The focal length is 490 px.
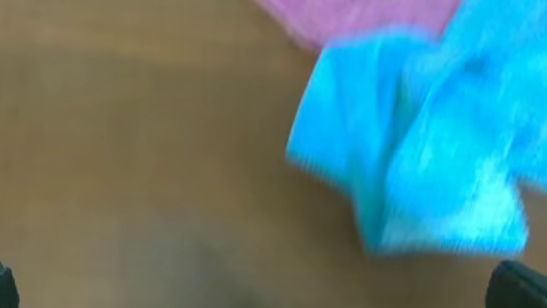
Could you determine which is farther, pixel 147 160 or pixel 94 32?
pixel 94 32

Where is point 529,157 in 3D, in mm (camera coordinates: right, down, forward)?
(154, 2, 300)

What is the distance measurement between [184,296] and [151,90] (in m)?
0.128

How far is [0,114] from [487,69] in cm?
26.9

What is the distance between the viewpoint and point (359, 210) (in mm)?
249

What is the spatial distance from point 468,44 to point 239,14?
6.26 inches

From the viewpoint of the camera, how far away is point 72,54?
0.293 meters

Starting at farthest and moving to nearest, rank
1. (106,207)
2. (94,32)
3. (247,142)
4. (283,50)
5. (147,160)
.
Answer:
(283,50) > (94,32) > (247,142) > (147,160) > (106,207)

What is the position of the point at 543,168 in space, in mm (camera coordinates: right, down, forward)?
(164, 8, 305)

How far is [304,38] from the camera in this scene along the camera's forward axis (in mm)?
331

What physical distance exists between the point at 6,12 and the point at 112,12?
0.068 meters

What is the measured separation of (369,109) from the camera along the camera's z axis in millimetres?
254

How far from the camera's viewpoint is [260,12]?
35.6 centimetres

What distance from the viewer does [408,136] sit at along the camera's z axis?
23.3 cm

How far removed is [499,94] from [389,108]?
0.063m

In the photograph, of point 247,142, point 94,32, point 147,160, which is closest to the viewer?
point 147,160

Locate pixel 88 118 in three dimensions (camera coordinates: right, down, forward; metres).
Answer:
(-0.104, -0.020, 0.267)

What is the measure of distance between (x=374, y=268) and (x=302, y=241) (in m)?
0.038

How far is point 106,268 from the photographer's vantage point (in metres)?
0.221

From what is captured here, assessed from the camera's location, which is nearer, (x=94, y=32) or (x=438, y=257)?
(x=438, y=257)

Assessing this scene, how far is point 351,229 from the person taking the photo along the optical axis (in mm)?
261

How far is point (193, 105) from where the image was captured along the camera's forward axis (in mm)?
289
